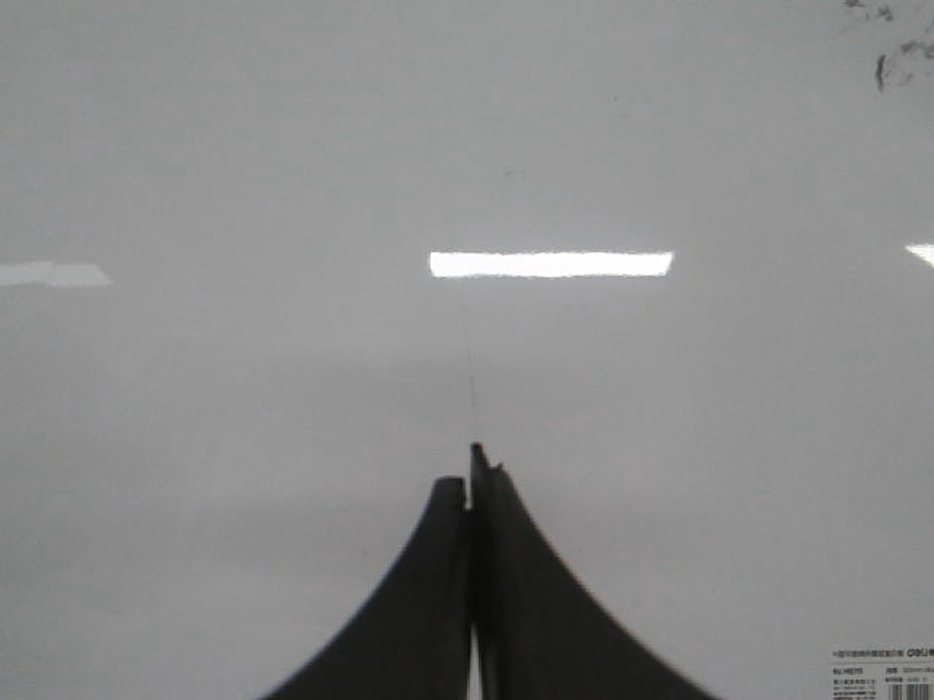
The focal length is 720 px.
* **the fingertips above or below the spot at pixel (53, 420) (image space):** below
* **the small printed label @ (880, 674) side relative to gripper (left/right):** right
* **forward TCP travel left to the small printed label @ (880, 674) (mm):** 148
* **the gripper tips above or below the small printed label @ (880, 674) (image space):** above
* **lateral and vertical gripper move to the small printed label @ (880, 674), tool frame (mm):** right by 179, then down by 181
